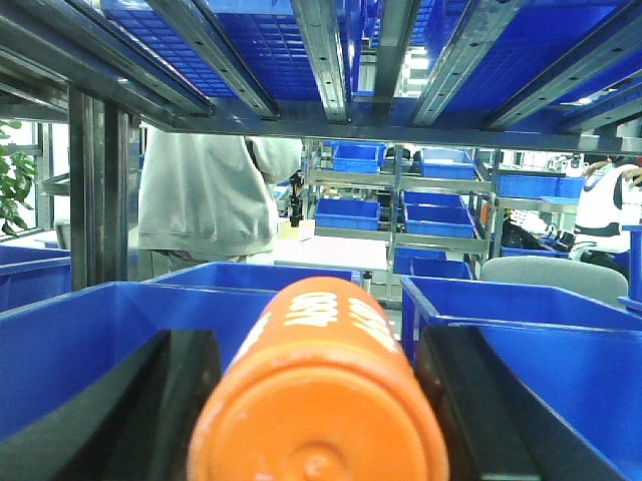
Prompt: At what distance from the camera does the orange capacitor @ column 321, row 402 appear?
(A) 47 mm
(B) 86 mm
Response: B

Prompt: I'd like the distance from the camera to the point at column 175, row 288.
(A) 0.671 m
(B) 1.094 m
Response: A

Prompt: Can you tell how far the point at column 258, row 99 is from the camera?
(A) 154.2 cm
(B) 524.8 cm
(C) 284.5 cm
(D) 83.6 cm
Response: D

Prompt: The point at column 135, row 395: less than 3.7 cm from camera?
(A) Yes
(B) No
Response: B

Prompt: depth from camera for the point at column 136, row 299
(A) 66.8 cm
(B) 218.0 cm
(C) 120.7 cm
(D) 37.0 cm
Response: A

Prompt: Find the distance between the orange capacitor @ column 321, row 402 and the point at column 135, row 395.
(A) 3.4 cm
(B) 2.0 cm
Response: A

